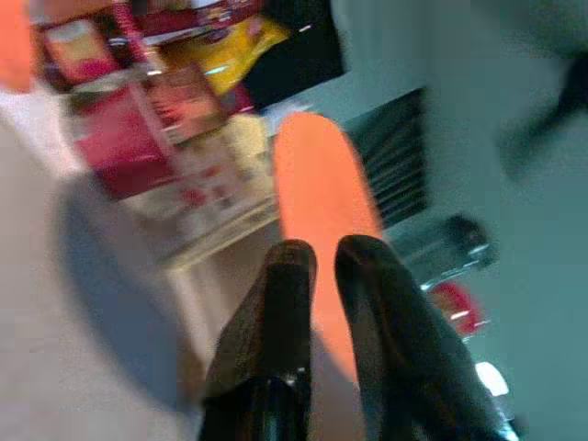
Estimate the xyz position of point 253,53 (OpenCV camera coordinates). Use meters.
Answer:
(-0.062, -0.232, 0.523)

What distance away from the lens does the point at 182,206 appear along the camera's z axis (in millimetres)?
498

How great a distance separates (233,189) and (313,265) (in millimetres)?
421

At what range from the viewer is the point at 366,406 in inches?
2.78

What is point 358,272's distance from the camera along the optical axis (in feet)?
0.27

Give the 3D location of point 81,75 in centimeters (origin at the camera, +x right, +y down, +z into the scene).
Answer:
(-22.6, -15.1, 39.1)

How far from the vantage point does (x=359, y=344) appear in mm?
78

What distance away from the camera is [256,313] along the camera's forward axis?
0.07 m

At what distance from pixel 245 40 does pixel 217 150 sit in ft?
0.49

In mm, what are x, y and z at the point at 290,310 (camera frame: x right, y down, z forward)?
(-1, 16, 68)

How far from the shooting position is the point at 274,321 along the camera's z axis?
0.07 m

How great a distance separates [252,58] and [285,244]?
19.44 inches

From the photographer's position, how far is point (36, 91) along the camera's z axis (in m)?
0.33

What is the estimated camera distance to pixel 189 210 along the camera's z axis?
19.56 inches

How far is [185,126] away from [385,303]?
1.321 ft

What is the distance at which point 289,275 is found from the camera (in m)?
0.08
